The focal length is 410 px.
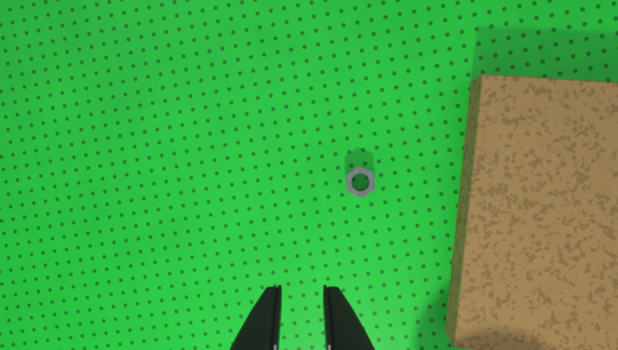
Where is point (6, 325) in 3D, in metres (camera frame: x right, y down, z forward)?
(-0.236, 0.118, 0.318)

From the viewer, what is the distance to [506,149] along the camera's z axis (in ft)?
0.825

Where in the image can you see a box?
(537, 217)

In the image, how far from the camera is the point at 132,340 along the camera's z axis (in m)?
0.309

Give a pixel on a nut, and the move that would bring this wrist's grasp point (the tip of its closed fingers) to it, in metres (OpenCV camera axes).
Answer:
(361, 192), offset (0.038, -0.022, 0.161)

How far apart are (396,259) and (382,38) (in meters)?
0.154

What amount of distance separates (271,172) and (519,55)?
0.186 m

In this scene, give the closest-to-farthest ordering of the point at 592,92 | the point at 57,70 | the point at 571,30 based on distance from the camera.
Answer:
1. the point at 592,92
2. the point at 571,30
3. the point at 57,70

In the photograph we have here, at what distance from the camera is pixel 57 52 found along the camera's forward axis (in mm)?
303

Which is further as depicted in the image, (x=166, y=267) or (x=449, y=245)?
(x=166, y=267)

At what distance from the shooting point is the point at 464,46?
10.84 inches

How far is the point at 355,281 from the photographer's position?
0.953 feet

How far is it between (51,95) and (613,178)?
38.7cm

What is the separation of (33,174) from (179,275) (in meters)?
0.136

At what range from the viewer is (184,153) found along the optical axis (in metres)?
0.298

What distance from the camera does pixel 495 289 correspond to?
10.09 inches

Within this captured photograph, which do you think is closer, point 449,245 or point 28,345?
point 449,245

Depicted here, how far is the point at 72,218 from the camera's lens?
0.308 metres

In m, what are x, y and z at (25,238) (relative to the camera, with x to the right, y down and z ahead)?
(-0.218, 0.049, 0.313)
